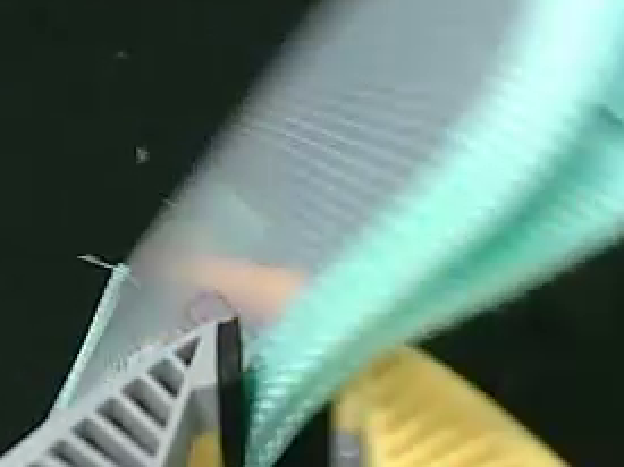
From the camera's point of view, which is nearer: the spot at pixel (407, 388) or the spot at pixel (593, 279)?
the spot at pixel (407, 388)
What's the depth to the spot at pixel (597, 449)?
31.6 centimetres
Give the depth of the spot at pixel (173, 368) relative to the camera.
12.5 centimetres
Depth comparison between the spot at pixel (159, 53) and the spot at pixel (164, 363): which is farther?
the spot at pixel (159, 53)
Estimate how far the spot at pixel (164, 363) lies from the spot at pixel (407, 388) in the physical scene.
3.0 centimetres
